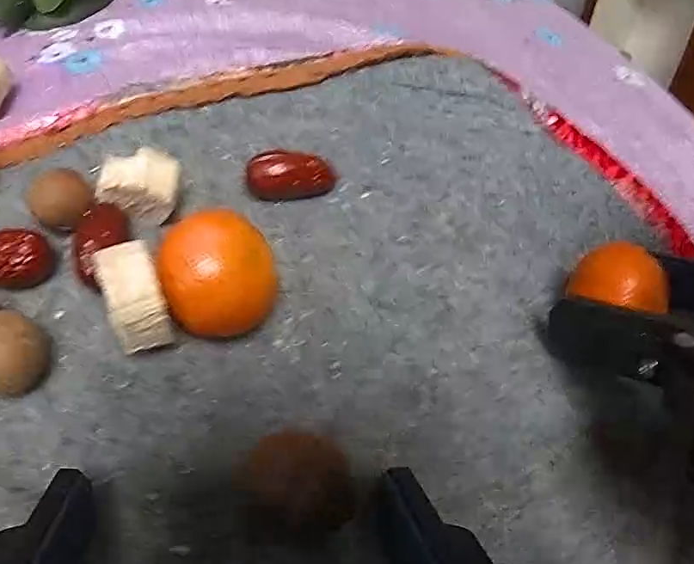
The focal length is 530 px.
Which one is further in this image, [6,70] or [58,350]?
[6,70]

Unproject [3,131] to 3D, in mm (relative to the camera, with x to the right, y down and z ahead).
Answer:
(-145, -71, 190)

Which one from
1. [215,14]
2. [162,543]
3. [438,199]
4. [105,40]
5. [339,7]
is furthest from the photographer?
[339,7]

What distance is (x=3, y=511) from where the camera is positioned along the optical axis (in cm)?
10.2

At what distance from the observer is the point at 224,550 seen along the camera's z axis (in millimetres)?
109

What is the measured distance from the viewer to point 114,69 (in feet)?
0.786

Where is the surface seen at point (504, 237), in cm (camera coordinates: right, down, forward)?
(5.8, -1.7, 18.9)

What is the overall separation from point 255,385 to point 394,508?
0.053 m

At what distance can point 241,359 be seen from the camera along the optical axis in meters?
0.142

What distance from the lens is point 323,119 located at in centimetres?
21.6

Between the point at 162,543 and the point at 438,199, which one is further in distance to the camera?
the point at 438,199

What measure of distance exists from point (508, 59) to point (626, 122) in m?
0.080

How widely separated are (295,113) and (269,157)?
1.93 inches

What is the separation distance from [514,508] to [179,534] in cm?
8.6

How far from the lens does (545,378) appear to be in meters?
0.154

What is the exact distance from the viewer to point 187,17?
0.935 ft

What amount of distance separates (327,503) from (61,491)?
0.193ft

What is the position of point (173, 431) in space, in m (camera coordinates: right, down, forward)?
(-0.044, 0.038, 0.126)

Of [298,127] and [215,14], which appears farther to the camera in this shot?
[215,14]

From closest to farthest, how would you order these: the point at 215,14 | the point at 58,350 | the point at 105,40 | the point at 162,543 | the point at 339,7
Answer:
the point at 162,543, the point at 58,350, the point at 105,40, the point at 215,14, the point at 339,7

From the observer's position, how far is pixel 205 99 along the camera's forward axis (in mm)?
210

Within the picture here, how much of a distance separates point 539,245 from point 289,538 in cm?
13.6

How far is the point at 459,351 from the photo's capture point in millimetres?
156
